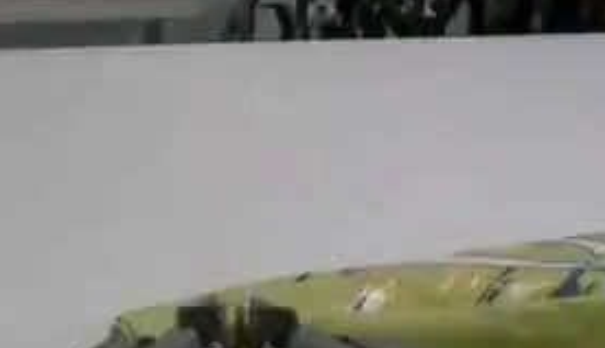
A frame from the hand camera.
Report the depth value at the spot at pixel (575, 93). I need it in millimeters. Digits only. 616
Report the depth value at the spot at pixel (522, 49). I need it in millimeters. Digits only. 716
Report the depth value at the spot at pixel (424, 195). I need it in millimeters. Digits only. 420
Report the depth value at the spot at pixel (58, 340). I need it in millimeters. Digits only. 268
Report the depth value at the spot at pixel (397, 283). I need it in millimeters. Digits only. 292
Report the depth value at the spot at pixel (397, 58). I need it in millimeters. Digits only. 643
